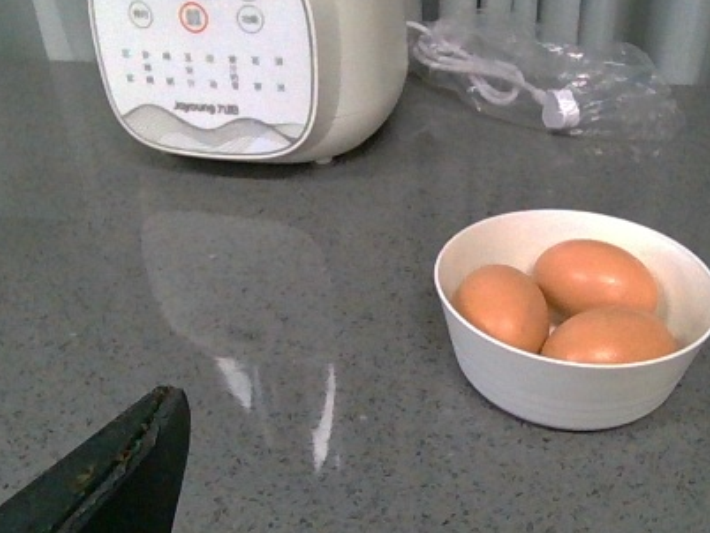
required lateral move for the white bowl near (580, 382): right
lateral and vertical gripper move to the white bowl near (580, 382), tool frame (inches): right by 2.2, then down by 3.9
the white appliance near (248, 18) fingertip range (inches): 14.6
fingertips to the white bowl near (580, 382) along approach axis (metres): 0.121
